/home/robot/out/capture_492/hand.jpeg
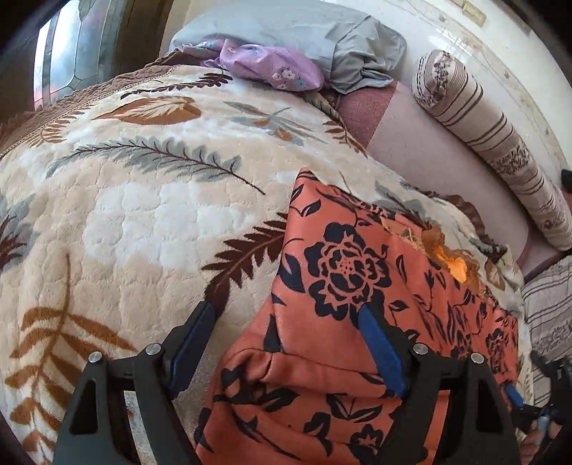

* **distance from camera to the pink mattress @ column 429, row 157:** 38.2 centimeters.
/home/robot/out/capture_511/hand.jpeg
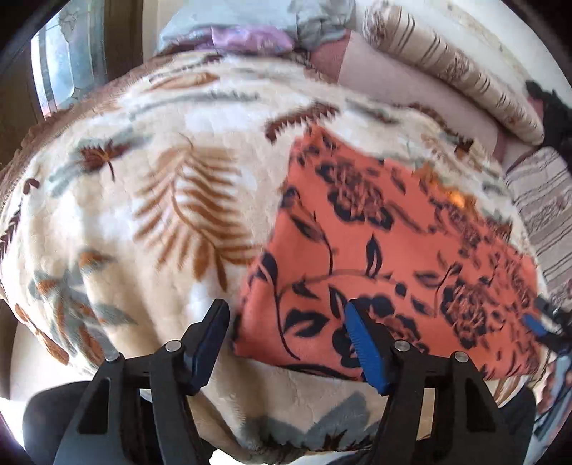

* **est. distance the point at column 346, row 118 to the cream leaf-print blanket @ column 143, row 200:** 34.4 centimeters.
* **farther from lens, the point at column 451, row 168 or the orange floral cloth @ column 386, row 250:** The point at column 451, row 168.
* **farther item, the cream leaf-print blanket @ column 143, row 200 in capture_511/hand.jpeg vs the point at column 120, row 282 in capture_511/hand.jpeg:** The cream leaf-print blanket @ column 143, row 200 in capture_511/hand.jpeg.
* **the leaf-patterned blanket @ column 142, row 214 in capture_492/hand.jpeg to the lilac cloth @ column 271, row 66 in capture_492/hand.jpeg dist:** 36.2 centimeters.
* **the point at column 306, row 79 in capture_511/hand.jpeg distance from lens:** 42.7 centimeters.
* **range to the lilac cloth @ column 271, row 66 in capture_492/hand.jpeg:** 30.6 centimeters.
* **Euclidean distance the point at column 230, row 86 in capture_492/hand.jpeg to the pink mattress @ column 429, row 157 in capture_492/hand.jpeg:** 44.7 centimeters.
